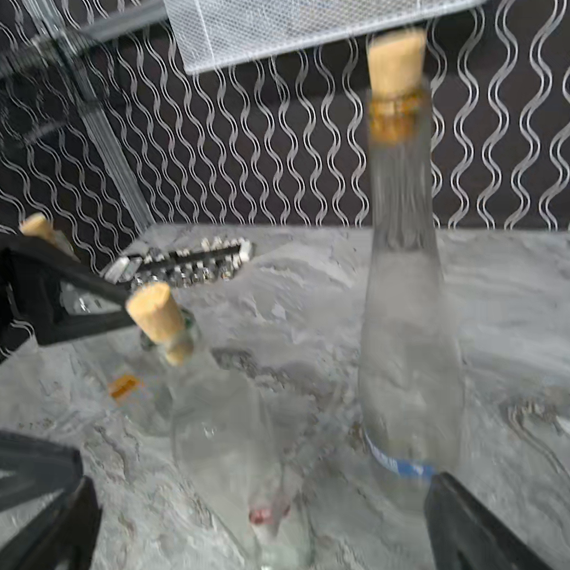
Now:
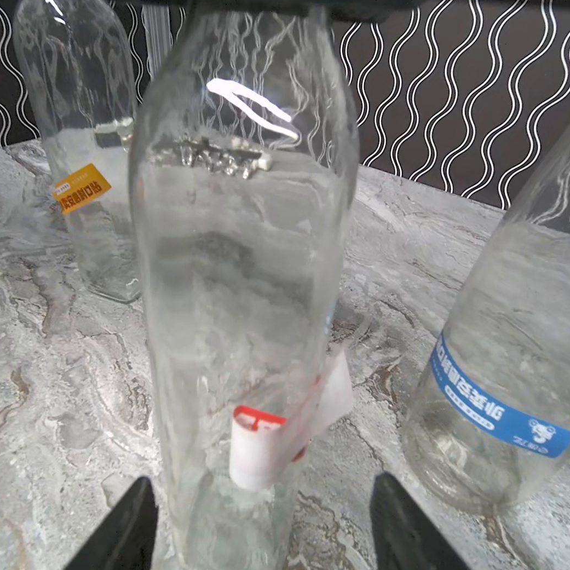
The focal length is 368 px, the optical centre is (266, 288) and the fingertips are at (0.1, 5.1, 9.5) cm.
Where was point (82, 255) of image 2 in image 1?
[132, 410]
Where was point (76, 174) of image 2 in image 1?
[118, 381]
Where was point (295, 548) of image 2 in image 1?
out of view
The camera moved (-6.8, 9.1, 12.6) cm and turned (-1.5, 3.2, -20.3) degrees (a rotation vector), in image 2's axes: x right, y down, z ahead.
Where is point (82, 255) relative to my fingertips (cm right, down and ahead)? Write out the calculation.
Match in image 1: (132, 410)
Lens distortion: small, but non-square pixels can throw off triangulation
Depth ~ 30.1 cm
Right of the camera ~ -15.0 cm
Down from the camera ~ -2.5 cm
From the fingertips = (right, down, depth) - fingertips = (-15.0, -2.5, 30.1) - (0.1, 5.1, 9.5) = (-15.1, -7.6, 20.6) cm
If I closed now, would that point be between the fingertips? no
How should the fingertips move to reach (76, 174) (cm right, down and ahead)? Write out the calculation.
Match in image 1: (118, 381)
Lens distortion: small, but non-square pixels can throw off triangulation
Depth ~ 25.3 cm
Right of the camera ~ -13.0 cm
Down from the camera ~ -7.3 cm
From the fingertips = (right, down, depth) - fingertips = (-13.0, -7.3, 25.3) - (0.1, 5.1, 9.5) = (-13.1, -12.4, 15.8) cm
If I closed now, would that point be between the fingertips? no
